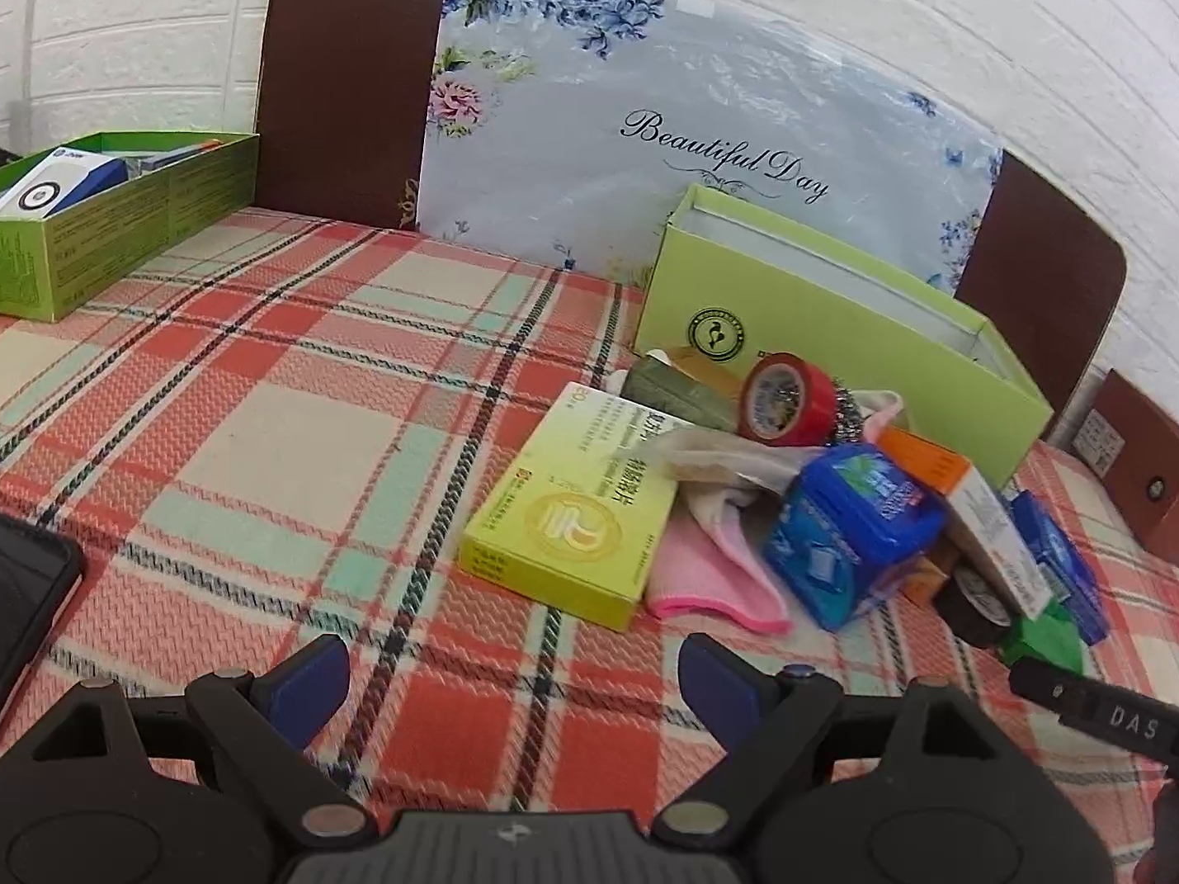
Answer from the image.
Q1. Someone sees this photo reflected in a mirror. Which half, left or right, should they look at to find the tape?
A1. left

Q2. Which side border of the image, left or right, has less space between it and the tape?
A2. right

